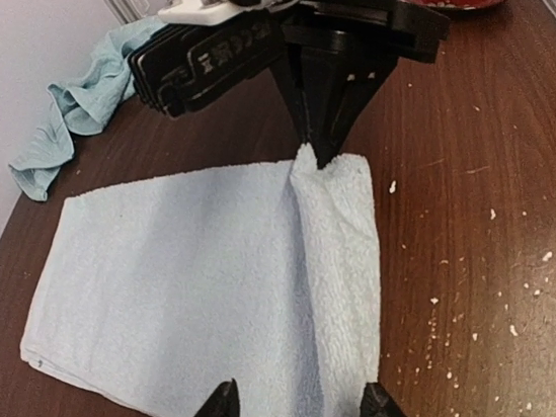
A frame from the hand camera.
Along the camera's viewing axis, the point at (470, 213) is 18 cm out.
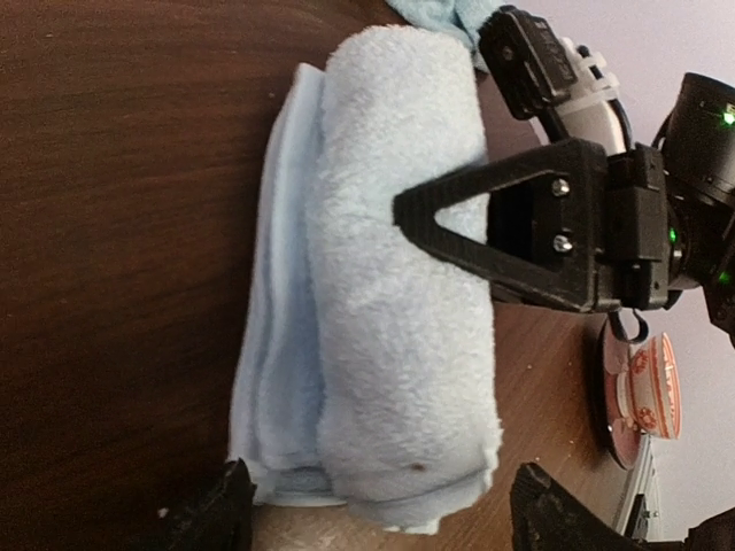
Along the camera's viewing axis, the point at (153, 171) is 11 cm out.
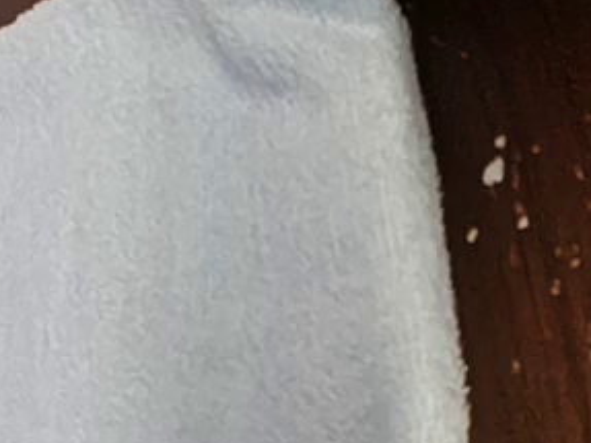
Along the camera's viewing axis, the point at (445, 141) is 13 cm out.
